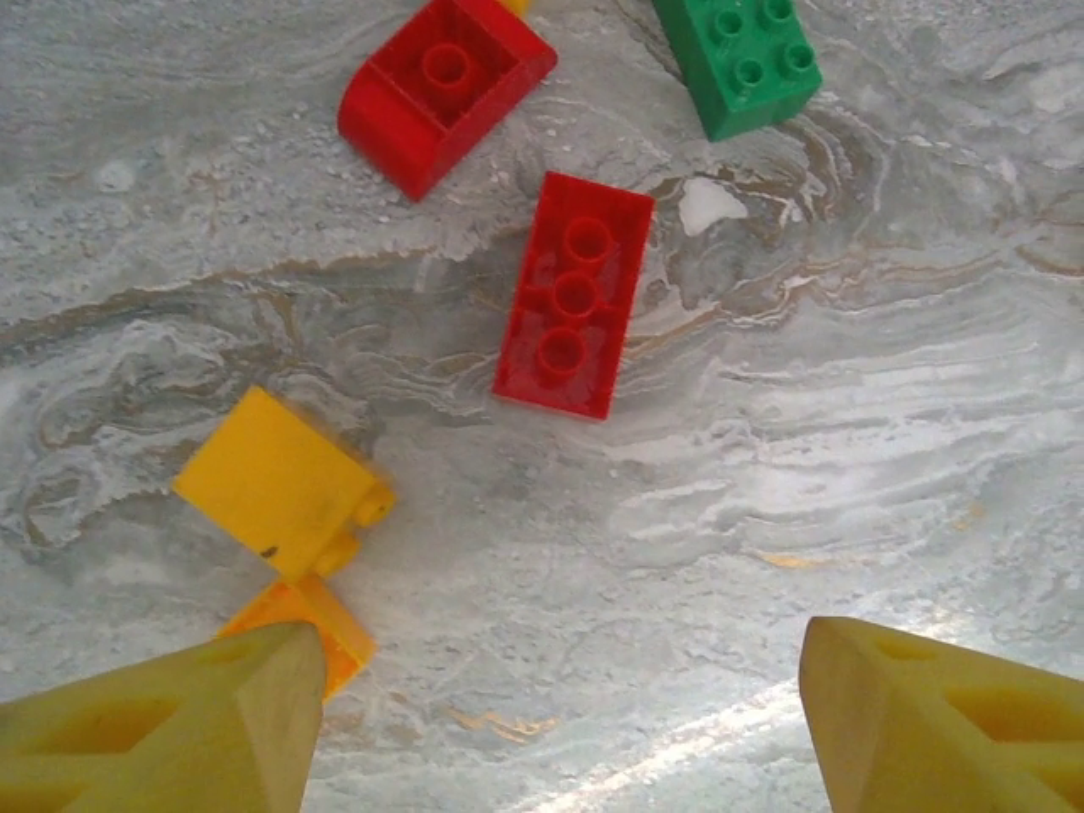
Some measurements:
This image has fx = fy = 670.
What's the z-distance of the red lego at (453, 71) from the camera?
191 millimeters
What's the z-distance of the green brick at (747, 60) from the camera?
192 millimeters
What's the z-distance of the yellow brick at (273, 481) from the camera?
161 millimeters
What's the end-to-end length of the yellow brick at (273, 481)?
47 millimeters
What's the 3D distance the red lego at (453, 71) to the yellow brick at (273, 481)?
126 millimeters
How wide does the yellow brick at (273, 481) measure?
32 millimeters
